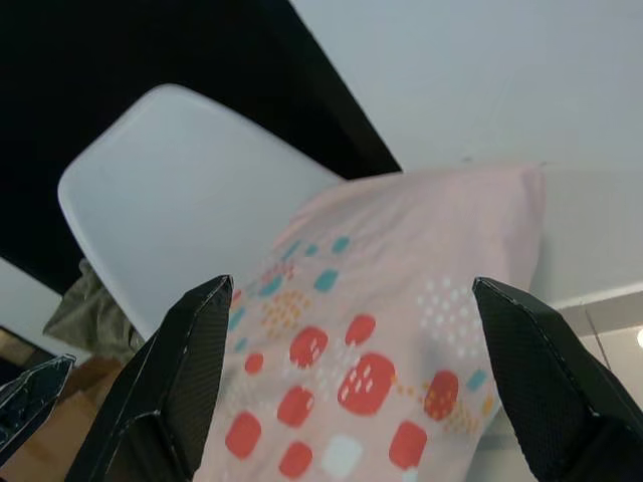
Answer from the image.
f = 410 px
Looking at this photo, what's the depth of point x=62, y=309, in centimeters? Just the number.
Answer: 88.0
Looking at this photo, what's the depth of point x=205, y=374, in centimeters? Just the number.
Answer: 8.6
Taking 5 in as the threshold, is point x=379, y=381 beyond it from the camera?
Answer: yes
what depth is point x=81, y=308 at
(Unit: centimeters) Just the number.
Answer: 83.4
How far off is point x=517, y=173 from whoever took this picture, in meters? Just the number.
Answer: 0.407
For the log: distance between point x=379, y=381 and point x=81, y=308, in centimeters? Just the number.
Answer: 76.2
